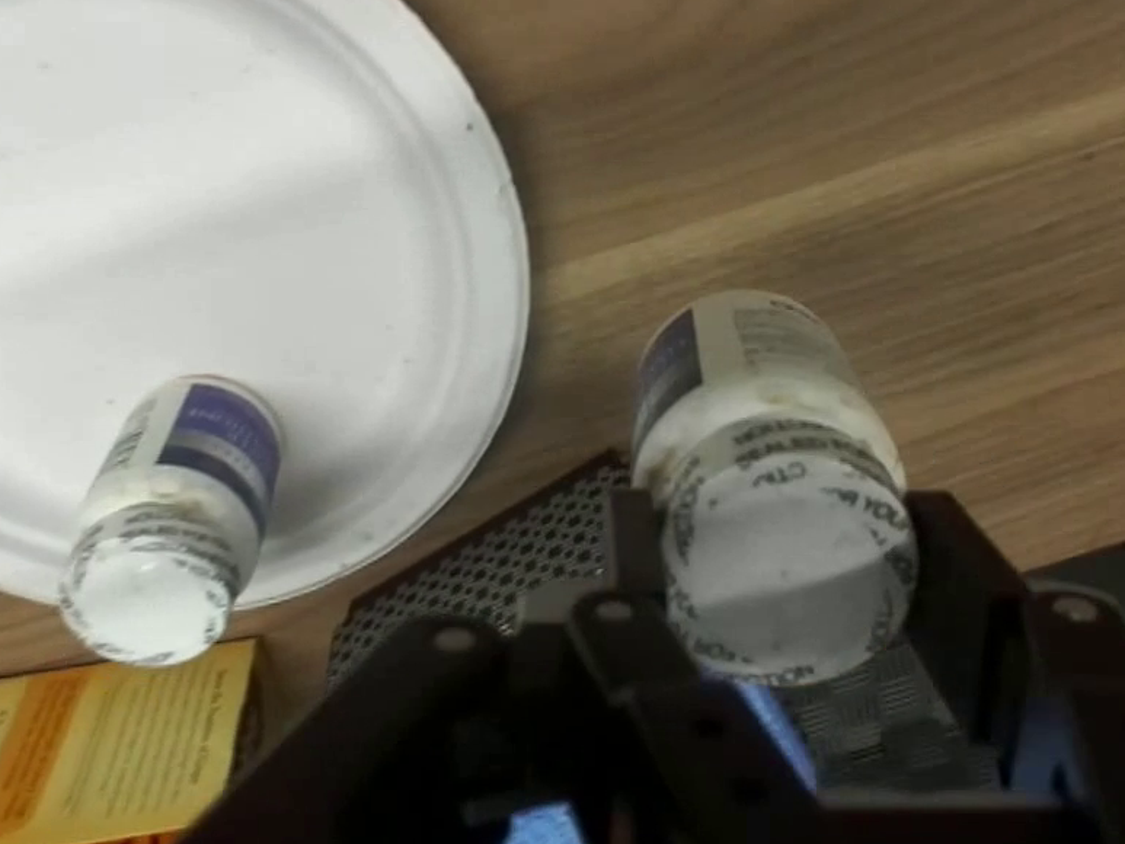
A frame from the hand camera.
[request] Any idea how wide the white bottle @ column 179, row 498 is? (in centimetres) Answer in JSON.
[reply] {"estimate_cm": 4.3}
